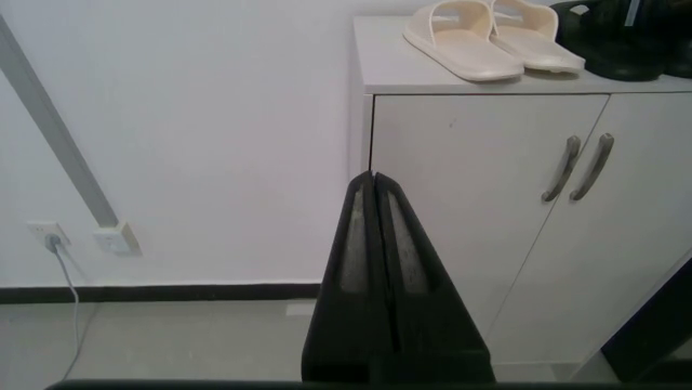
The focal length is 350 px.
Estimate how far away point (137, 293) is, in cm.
78.6
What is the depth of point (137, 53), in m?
0.479
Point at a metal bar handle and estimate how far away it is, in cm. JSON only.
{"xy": [607, 140], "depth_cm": 31.9}
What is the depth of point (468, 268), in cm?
43.8
